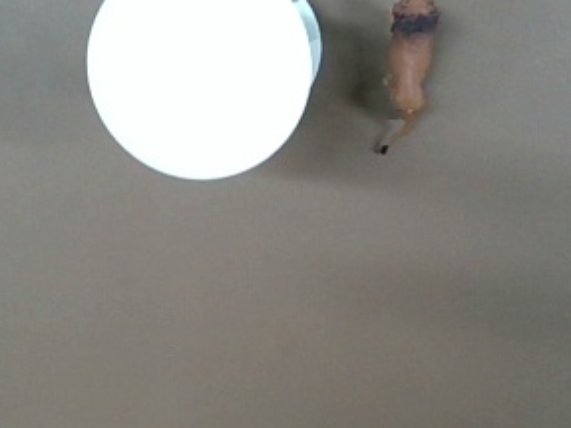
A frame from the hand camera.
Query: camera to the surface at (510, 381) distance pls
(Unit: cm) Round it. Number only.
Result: 67
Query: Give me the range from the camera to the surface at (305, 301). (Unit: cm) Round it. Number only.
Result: 66
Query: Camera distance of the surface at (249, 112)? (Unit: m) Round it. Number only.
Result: 0.40
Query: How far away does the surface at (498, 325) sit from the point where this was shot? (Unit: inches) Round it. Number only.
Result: 26
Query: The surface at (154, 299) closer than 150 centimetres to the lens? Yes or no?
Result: Yes.
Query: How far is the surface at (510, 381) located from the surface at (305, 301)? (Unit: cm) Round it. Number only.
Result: 19
